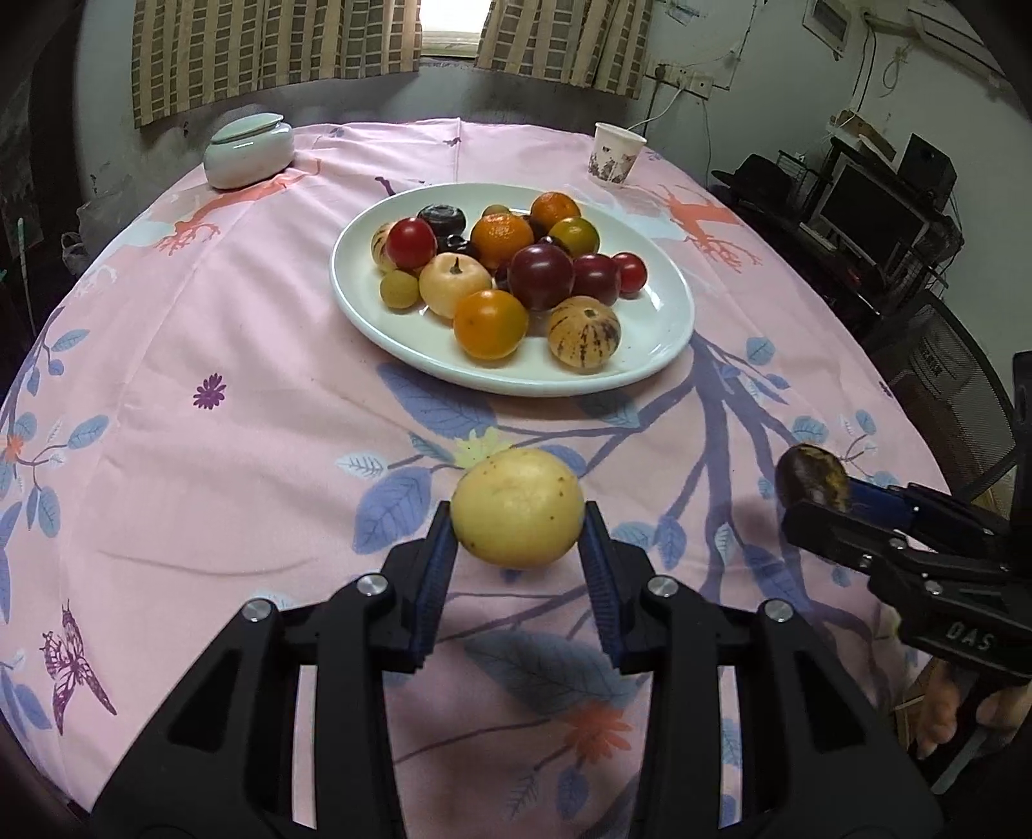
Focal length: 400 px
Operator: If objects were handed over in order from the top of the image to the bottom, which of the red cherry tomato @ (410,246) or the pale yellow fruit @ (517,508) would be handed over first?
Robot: The red cherry tomato.
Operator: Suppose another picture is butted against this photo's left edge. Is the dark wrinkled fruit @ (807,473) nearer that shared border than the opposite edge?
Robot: No.
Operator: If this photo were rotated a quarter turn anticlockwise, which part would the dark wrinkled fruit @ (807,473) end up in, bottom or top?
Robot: Top.
